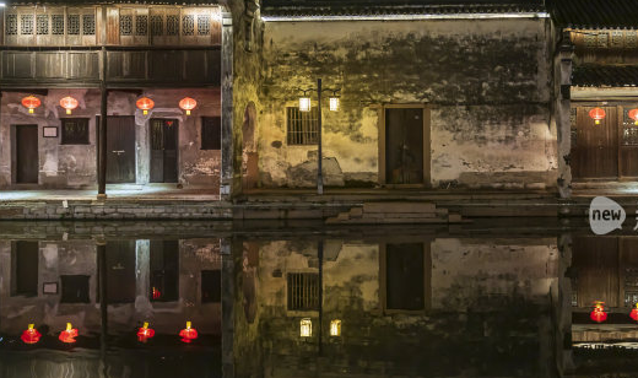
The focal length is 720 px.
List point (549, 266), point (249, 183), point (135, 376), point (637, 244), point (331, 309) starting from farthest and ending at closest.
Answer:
1. point (249, 183)
2. point (637, 244)
3. point (549, 266)
4. point (331, 309)
5. point (135, 376)

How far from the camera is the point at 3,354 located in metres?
5.96

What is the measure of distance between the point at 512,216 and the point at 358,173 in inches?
194

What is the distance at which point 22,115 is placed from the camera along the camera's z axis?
23476 mm

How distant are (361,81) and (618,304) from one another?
45.7ft

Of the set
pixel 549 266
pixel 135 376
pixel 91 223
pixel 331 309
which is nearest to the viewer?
pixel 135 376

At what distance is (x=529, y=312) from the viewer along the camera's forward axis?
7.11 metres

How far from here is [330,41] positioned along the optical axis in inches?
819

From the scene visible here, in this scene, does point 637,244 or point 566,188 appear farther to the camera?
point 566,188

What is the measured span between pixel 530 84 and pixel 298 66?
259 inches

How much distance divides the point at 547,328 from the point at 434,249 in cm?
556

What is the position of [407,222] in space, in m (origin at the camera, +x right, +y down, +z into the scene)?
(2.06, 0.78, 16.58)

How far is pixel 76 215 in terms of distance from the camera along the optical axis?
1797cm

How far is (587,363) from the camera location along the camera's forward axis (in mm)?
5267

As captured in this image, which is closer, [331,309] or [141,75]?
[331,309]

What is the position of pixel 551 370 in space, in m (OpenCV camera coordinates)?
(1.70, 1.33, 5.15)

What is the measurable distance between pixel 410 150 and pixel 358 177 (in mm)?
1678

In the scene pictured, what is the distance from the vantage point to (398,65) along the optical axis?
2048cm

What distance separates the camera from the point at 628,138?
870 inches

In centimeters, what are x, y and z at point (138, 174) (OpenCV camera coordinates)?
(-571, -44, 2342)

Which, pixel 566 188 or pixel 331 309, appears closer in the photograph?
pixel 331 309

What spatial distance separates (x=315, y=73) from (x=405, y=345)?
51.2 feet

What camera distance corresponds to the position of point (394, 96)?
20.5 meters
